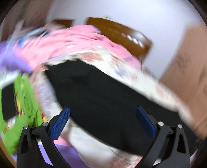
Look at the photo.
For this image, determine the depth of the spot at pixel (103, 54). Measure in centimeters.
47.5

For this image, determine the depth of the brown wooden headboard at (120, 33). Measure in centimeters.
149.4

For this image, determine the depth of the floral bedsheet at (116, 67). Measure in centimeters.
44.8

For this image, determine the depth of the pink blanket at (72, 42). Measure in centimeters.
63.3

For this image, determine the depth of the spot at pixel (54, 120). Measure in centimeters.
7.2

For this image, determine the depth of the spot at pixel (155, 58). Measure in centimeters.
151.2

